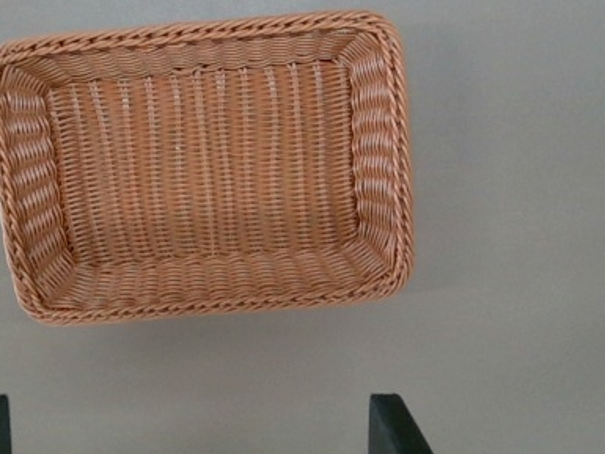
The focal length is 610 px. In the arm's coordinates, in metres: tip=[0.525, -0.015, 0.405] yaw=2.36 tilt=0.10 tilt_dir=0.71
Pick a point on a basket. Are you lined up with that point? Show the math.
Basket: pixel (190, 167)
Spot straight below the gripper: (221, 165)
Offset right in the picture: about -0.028 m
Offset up in the picture: about -0.001 m
Picture right, in the arm's axes = (cos(yaw), sin(yaw)) = (cos(2.36), sin(2.36)) = (-0.710, 0.704)
Picture up, in the arm's axes = (-sin(yaw), cos(yaw)) = (-0.704, -0.710)
Move = offset right * picture right + offset up * picture up = -0.028 * (-0.710, 0.704) + (-0.001) * (-0.704, -0.710) = (0.021, -0.019) m
Target = tip + move = (0.525, -0.015) + (0.021, -0.019) = (0.546, -0.034) m
Length of the move = sqrt(0.021^2 + (-0.019)^2) = 0.028 m
Lined up (within 0.02 m)? 0.028 >= 0.02, so no
